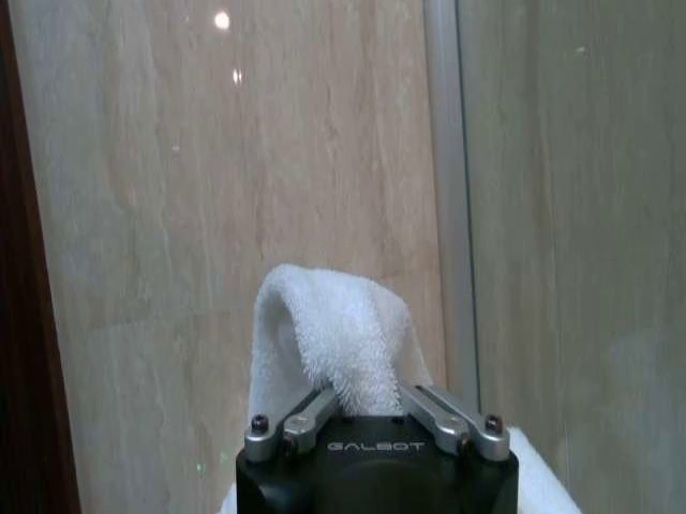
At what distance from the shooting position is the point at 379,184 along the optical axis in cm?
48.6

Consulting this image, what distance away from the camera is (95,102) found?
0.416m

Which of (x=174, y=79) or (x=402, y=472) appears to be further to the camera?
(x=174, y=79)

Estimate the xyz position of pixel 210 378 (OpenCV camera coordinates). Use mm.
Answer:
(-182, 114, 459)

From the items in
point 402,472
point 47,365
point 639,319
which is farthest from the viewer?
point 639,319

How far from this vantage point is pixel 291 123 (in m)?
0.460

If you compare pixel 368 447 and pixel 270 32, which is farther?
pixel 270 32

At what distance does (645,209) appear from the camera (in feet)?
1.841

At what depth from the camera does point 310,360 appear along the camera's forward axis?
0.569 feet

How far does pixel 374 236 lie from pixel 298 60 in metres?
0.202

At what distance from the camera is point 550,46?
517 millimetres

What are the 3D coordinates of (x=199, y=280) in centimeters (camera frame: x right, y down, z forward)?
(-19.2, 1.6, 45.0)

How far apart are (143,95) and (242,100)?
11.8 centimetres

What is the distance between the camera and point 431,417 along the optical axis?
14.5cm

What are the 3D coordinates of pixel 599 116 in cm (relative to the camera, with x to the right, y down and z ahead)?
(38.9, -17.1, 53.9)

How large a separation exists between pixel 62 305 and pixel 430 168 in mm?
491

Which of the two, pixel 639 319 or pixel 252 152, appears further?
pixel 639 319

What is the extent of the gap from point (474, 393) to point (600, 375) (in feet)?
0.779

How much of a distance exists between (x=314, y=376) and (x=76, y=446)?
0.436 metres

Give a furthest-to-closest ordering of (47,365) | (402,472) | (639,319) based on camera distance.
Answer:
(639,319), (47,365), (402,472)

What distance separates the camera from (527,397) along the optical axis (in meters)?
0.537

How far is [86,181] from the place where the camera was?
419 millimetres

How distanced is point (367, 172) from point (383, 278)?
0.113 meters
